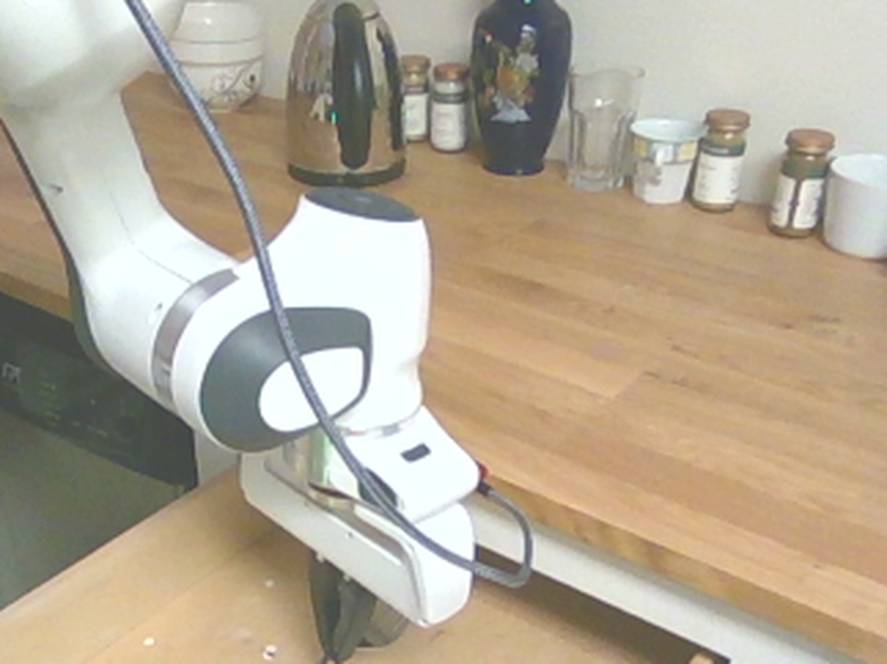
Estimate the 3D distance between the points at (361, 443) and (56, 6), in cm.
31.9
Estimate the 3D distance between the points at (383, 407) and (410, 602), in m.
0.129
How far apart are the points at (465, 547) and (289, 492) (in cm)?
14.3
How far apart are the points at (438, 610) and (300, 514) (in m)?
0.131
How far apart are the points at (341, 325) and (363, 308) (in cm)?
2.6
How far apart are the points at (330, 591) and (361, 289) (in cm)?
25.1
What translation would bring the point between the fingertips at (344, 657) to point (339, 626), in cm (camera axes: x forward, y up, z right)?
-2.8, 2.7, -0.4
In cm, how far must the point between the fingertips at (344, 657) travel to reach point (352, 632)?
4.0
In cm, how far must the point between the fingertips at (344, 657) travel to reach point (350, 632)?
4.2
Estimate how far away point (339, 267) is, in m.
0.593
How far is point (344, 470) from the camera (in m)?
0.659
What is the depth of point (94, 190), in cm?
58.7
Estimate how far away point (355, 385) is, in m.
0.604
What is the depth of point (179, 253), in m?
0.624
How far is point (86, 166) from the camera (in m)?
0.575
